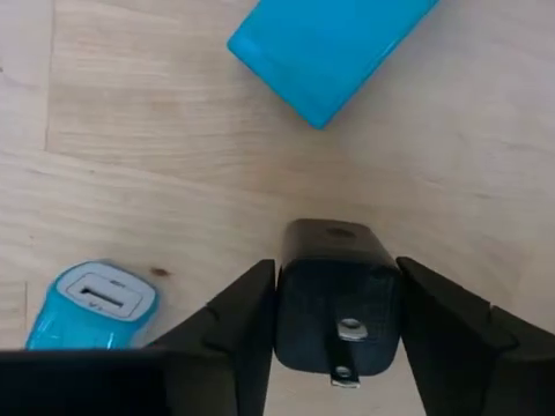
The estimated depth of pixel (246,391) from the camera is 68 mm.
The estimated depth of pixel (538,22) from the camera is 107 mm.
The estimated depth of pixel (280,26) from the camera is 98 mm.
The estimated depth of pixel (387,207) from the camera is 122 mm.
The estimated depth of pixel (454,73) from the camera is 112 mm.
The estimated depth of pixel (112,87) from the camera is 122 mm.
